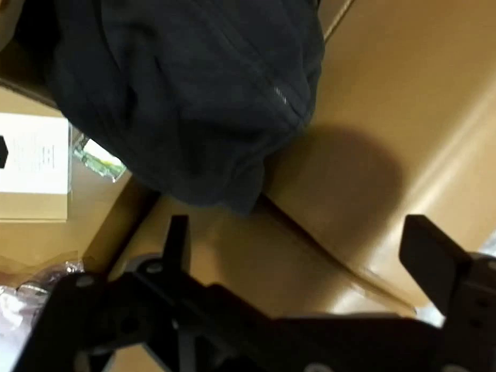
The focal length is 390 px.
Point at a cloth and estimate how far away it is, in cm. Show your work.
Position in the image: (185, 96)
Edge pixels: (57, 107), (314, 107)
Size in pixels = 314 − 57 = 257 px
True size ≈ 27.7 cm
Depth = focal length × true size ÷ size in pixels = 390 × 27.7 ÷ 257 = 42.0 cm
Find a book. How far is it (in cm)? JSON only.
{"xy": [9, 205], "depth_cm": 63.8}
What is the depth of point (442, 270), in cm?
13.2
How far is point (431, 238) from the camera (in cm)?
13.8
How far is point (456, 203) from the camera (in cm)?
39.7
